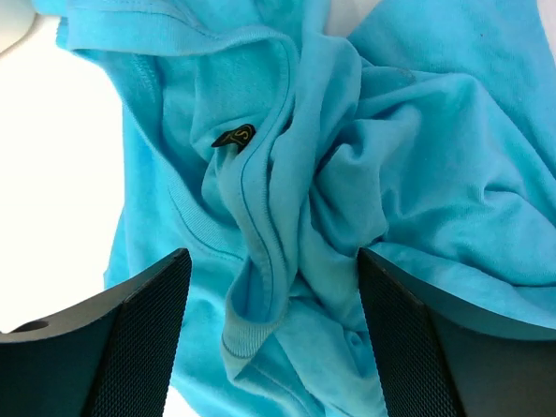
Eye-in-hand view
[INFO] farther from camera (the t-shirt at (421, 169) vs the surface at (197, 353)): the surface at (197, 353)
[INFO] camera depth of the surface at (274, 9): 17.4 cm
[INFO] the surface at (154, 96) distance to camera: 17.7 cm
[INFO] the surface at (346, 104) range from camera: 15.1 cm
[INFO] the t-shirt at (421, 169) ↔ the surface at (197, 353) distance: 14.4 cm
[INFO] point-to-point distance the surface at (159, 87)–the surface at (182, 146): 3.0 cm
[INFO] the surface at (182, 146) vs the surface at (335, 394) nearer camera: the surface at (335, 394)
[INFO] the surface at (159, 87) distance from lens: 17.8 cm
